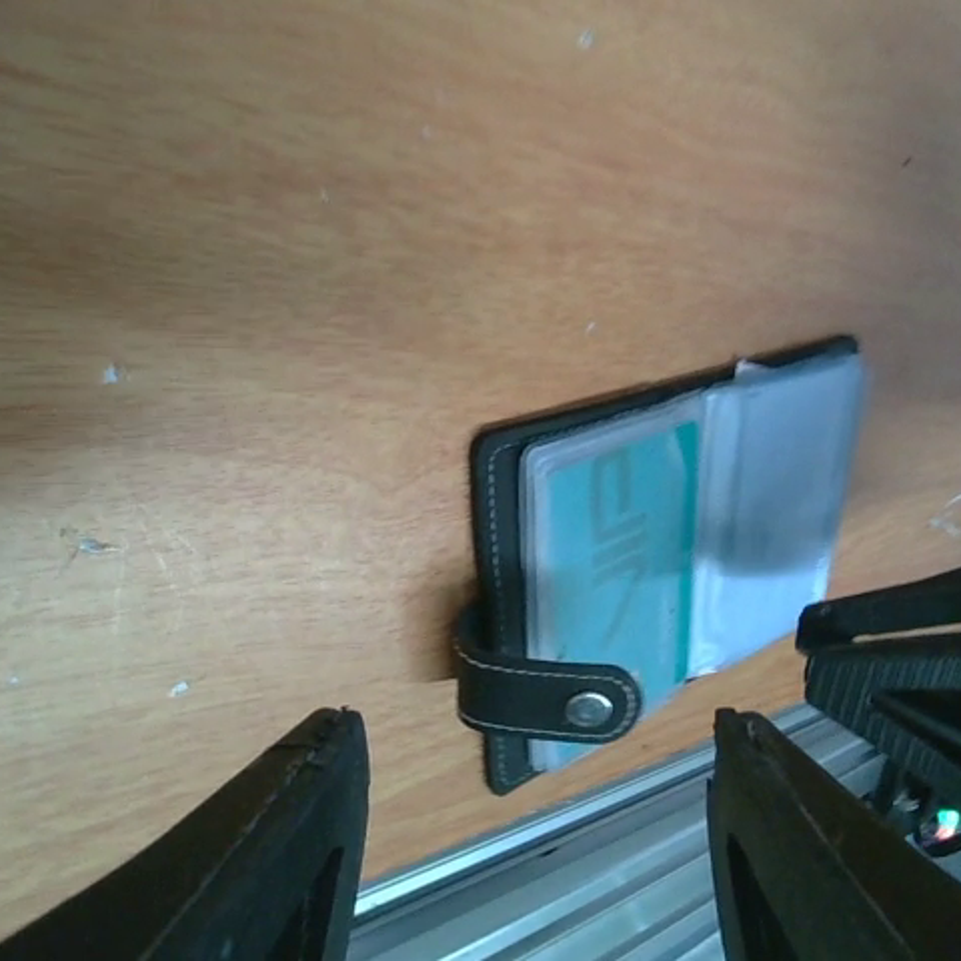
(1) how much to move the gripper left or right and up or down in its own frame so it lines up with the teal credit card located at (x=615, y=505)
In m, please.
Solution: 0.019m to the right and 0.021m down
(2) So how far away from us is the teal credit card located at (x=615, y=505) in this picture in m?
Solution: ~0.198m
